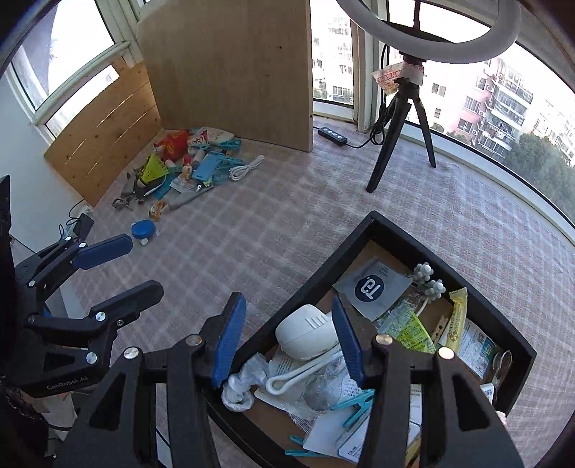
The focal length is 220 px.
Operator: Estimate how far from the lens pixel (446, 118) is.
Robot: About 31.6 centimetres.
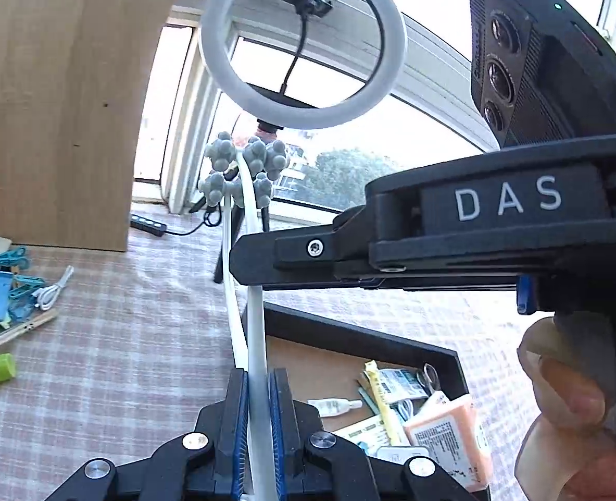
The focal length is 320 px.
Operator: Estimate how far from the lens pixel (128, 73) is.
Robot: About 29.7 centimetres.
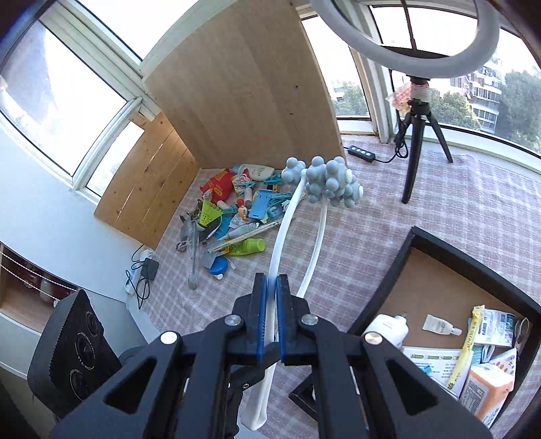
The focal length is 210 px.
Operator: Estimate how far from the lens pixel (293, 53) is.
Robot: About 25.3 centimetres.
